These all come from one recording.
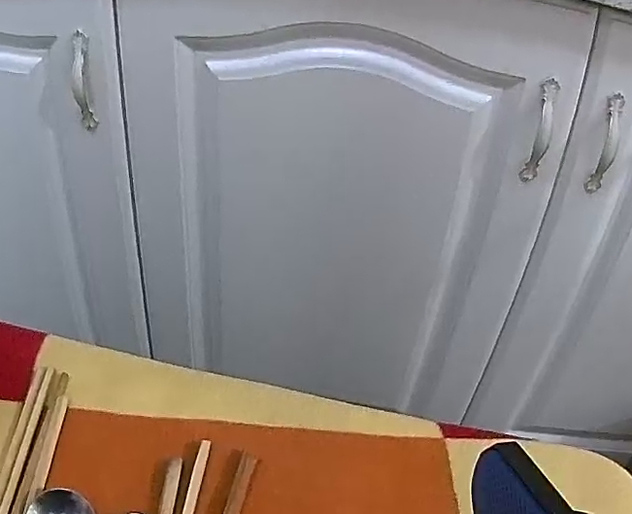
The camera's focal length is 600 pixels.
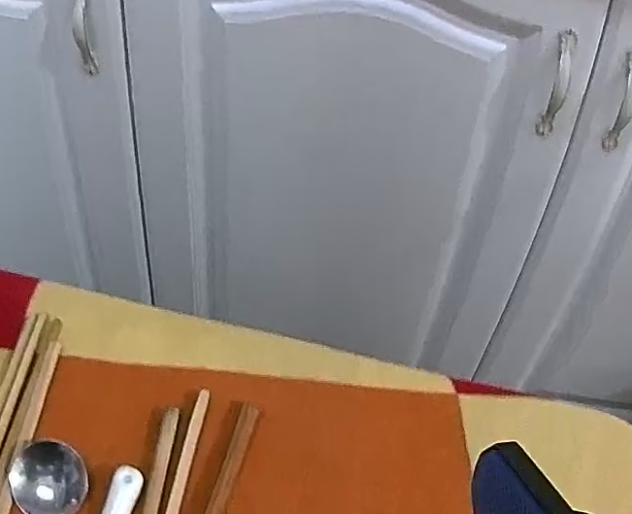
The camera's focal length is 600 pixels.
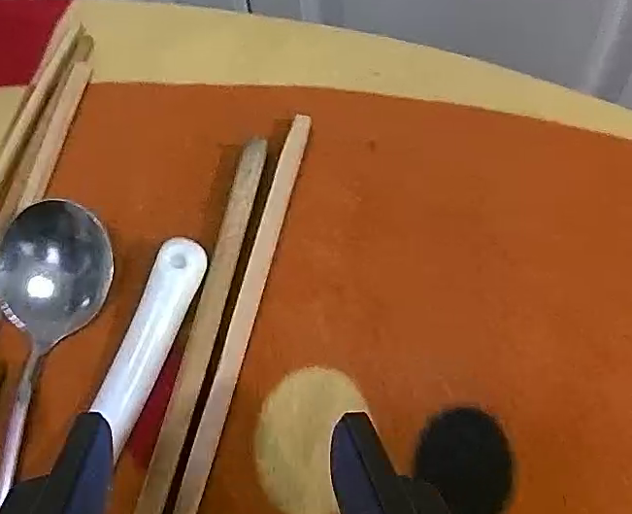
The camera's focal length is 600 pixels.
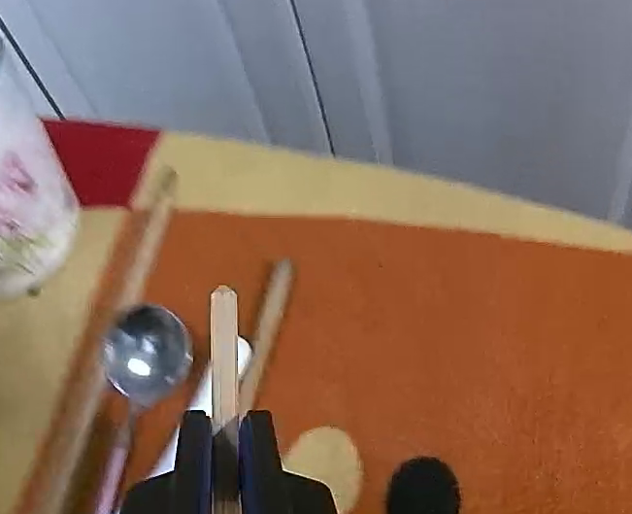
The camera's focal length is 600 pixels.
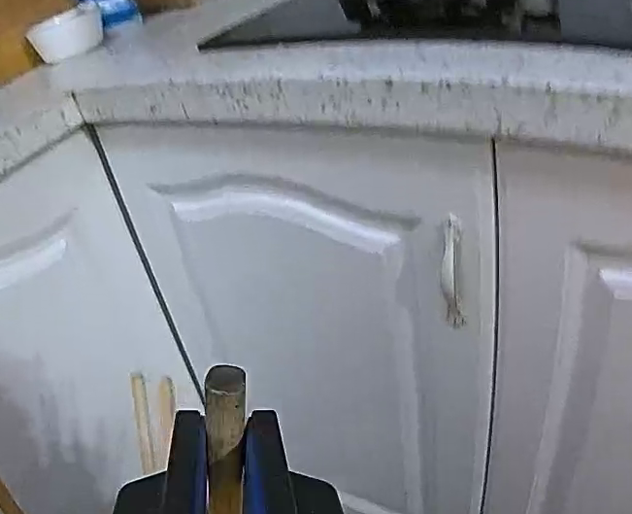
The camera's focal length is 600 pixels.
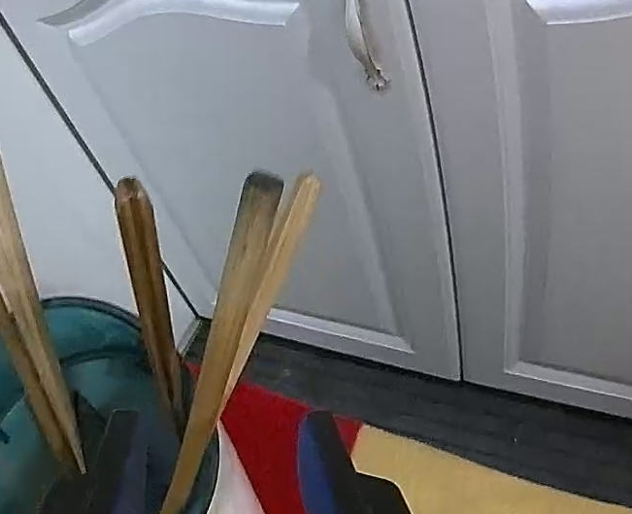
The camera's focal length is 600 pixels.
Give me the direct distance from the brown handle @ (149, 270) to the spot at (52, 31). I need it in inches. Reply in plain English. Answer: The brown handle @ (149, 270) and the spot at (52, 31) sit about 20.1 inches from each other.
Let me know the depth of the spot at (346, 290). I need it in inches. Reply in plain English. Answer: The z-distance from the camera to the spot at (346, 290) is 29.2 inches.
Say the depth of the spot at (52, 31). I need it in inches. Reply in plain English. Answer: Along the camera's viewing axis, the spot at (52, 31) is 21.9 inches out.
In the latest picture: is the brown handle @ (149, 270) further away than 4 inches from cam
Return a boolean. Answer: true
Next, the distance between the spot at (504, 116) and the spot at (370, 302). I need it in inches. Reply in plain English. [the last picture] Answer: As the crow flies, the spot at (504, 116) to the spot at (370, 302) is 13.6 inches.
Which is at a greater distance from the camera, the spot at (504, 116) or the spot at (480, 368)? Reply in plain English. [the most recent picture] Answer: From the camera's viewpoint, the farther of the spot at (504, 116) and the spot at (480, 368) is the spot at (480, 368).
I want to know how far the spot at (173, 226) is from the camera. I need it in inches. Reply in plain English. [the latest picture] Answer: The range from the camera to the spot at (173, 226) is 31.3 inches.
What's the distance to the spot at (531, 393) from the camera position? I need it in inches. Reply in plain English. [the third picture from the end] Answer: The spot at (531, 393) has a depth from the camera of 8.5 inches.
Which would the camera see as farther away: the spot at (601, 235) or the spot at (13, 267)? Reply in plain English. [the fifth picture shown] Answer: Of the spot at (601, 235) and the spot at (13, 267), the one with the larger depth is the spot at (13, 267).
